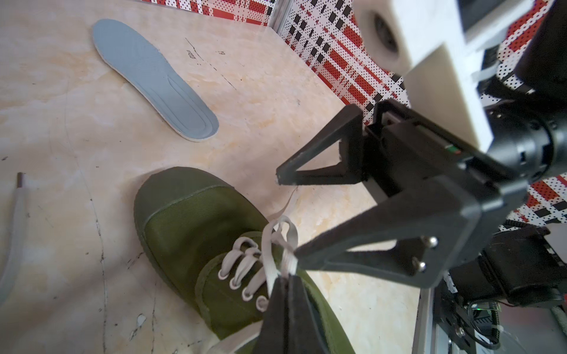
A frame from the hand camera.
Suppose scene points in front of the lens get negative z values. Which object's z is the minimum of the two, the grey insole or the shoe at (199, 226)?
Answer:
The grey insole
Were the two exactly the same model, which would appear tinier in this gripper's view, the shoe or the grey insole?
Answer:
The grey insole
Printing this photo line by line beginning at the top, would the grey insole start printing earlier than the shoe?
Answer:
Yes
Which side of the grey insole do I nudge, left or right, so it ends up farther from the middle of the image?
Answer:
Right
